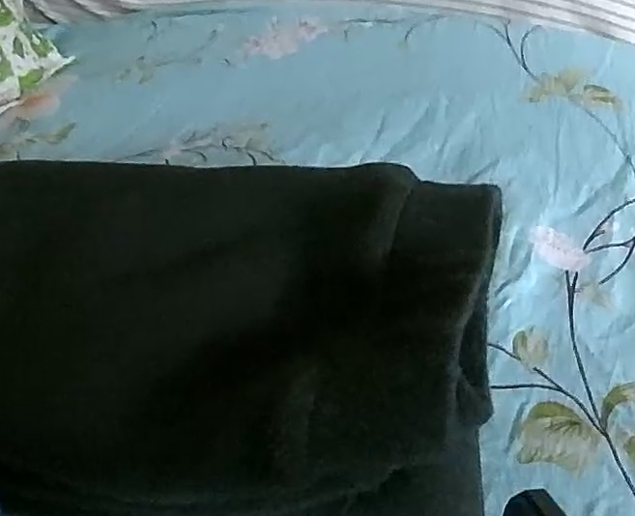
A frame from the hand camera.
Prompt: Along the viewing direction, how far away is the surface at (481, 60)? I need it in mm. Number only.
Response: 413

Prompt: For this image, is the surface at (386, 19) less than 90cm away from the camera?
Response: Yes.

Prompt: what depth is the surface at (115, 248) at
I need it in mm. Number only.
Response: 194

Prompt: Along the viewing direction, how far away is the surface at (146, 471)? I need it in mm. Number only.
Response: 129

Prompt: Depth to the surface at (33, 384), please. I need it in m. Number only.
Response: 0.153

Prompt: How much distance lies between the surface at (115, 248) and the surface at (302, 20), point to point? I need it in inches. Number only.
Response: 14.7

